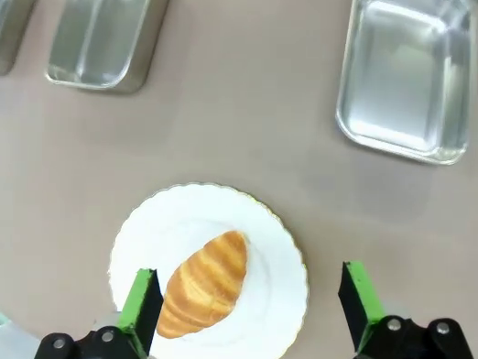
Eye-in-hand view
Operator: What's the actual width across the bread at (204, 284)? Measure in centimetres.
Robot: 7.1 centimetres
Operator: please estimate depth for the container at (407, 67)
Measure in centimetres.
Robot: 30.1 centimetres
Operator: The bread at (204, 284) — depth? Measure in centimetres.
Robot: 30.3 centimetres
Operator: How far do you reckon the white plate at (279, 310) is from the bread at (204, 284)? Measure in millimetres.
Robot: 83 millimetres
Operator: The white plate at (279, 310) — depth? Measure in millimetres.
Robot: 318 millimetres
